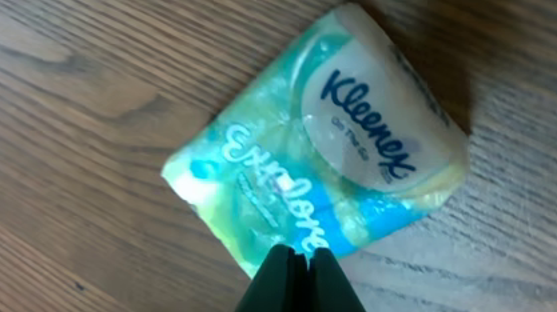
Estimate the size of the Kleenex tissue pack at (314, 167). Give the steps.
Real size ~ 7.2 cm
Endpoints: (225, 246), (419, 76)
Size in pixels = sqrt((419 - 225)**2 + (246 - 76)**2) = 258 px
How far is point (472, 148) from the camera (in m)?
0.122
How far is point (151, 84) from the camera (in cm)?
15.4
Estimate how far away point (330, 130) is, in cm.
10.1
